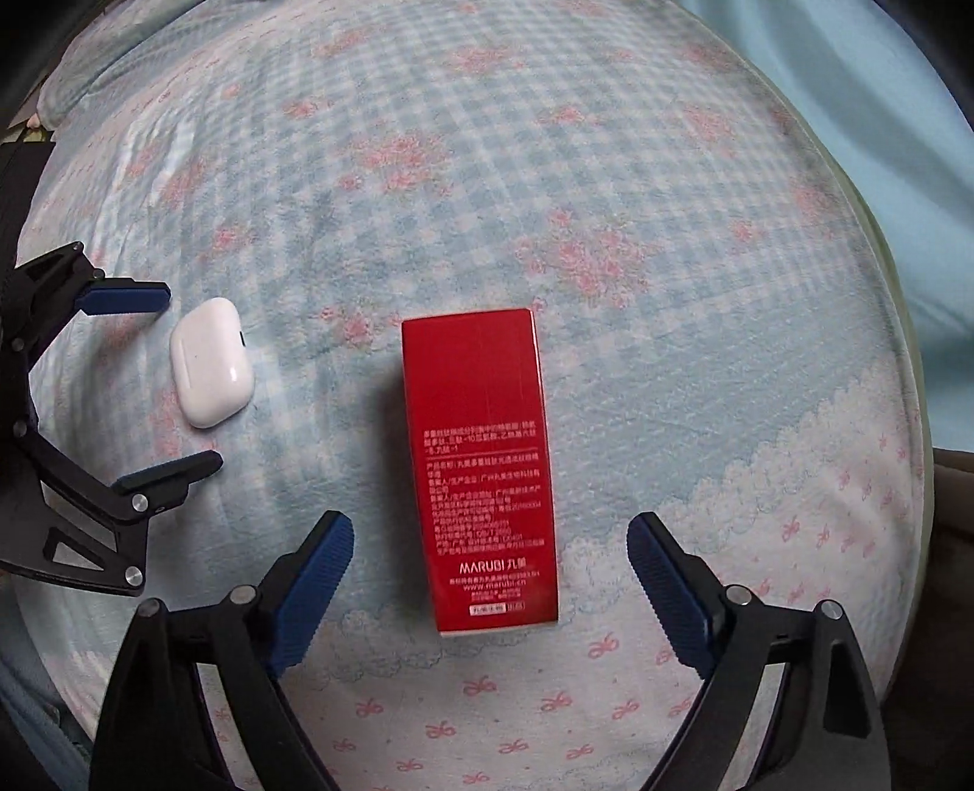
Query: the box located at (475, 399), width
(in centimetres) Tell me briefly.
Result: The breadth of the box located at (475, 399) is about 3.7 cm.
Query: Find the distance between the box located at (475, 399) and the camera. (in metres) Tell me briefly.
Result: The camera is separated from the box located at (475, 399) by 0.101 m.
